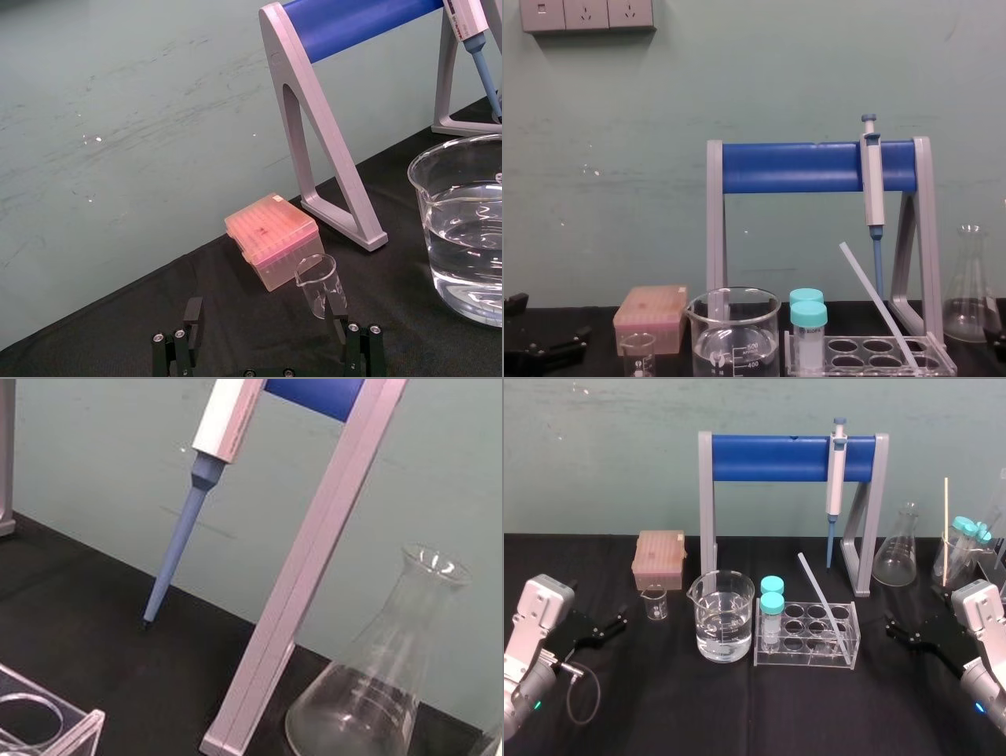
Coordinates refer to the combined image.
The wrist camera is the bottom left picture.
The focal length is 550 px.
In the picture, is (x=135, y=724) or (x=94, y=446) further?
(x=94, y=446)

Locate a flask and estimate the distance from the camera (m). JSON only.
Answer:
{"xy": [376, 700], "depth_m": 0.330}

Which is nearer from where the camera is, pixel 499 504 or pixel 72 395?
pixel 499 504

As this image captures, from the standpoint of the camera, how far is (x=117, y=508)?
80.7cm

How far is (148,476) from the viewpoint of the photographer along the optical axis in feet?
2.552

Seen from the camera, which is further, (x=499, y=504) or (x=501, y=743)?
(x=499, y=504)

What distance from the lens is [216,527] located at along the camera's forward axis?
0.768 m

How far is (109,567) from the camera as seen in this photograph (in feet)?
1.667

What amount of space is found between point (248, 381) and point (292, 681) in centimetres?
24.1

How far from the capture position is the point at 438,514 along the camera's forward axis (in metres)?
0.662

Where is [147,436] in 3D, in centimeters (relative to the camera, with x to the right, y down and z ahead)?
(-14.3, -18.0, 76.1)

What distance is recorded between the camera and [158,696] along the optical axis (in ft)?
1.200

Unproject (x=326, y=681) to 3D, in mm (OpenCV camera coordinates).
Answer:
(48, 73, 352)

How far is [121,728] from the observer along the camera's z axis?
0.327 metres

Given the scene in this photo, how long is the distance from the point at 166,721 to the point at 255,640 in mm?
84

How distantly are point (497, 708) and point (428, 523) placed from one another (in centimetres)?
25.4

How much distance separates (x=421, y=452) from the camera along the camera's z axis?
651 mm

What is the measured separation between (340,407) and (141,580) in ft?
0.873
